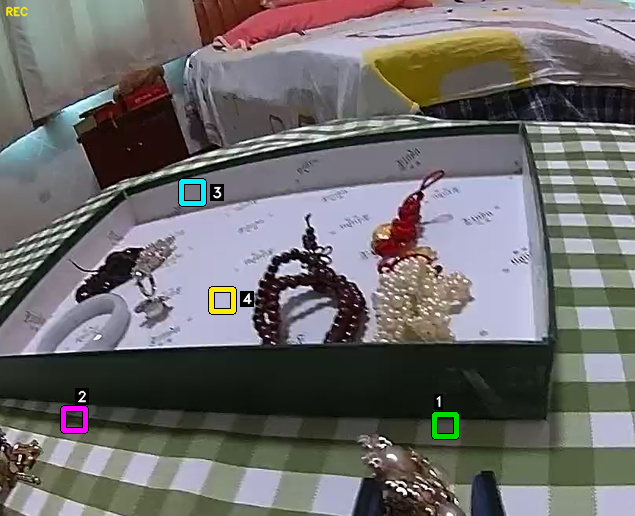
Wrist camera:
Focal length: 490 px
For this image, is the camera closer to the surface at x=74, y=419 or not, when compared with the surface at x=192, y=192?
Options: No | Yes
Yes
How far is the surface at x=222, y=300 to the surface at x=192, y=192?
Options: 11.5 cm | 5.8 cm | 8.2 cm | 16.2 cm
16.2 cm
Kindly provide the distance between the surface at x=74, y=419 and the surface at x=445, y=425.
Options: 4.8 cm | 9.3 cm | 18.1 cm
18.1 cm
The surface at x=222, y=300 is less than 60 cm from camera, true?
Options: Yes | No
Yes
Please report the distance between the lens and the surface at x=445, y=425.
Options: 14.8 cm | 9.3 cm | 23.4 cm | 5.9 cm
14.8 cm
